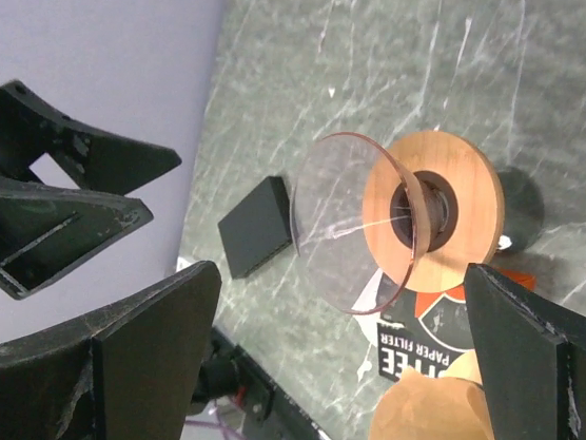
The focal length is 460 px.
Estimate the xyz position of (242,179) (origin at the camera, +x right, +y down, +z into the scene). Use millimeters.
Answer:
(-79, -66, 773)

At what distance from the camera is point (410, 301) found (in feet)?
1.446

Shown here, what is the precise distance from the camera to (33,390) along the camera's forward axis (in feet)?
0.235

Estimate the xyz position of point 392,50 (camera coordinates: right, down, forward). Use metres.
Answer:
(0.119, -0.201, 0.529)

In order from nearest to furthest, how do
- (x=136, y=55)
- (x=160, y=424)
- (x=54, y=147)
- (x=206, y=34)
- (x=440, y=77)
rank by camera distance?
(x=160, y=424)
(x=54, y=147)
(x=440, y=77)
(x=136, y=55)
(x=206, y=34)

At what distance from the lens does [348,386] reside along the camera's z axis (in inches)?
23.14

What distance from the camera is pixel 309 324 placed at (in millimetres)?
647

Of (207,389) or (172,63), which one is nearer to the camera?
(207,389)

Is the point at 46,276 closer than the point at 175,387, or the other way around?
the point at 175,387

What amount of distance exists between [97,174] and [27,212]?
0.263 ft

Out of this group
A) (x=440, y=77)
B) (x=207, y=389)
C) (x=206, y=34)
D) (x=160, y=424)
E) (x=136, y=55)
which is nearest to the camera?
(x=160, y=424)

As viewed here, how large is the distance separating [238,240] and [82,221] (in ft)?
1.513

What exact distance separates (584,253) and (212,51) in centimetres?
71.9

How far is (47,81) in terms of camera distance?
735 mm

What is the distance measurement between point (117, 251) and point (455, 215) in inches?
29.11

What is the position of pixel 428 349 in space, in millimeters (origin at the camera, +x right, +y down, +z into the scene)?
(130, 125, 427)

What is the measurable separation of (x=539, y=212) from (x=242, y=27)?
580mm

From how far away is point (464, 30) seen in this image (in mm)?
454

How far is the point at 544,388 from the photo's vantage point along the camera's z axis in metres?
0.081

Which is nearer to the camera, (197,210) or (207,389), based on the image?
(207,389)

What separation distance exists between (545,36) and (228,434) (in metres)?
0.758

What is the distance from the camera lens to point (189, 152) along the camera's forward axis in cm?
90.5

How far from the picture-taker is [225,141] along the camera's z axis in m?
0.816
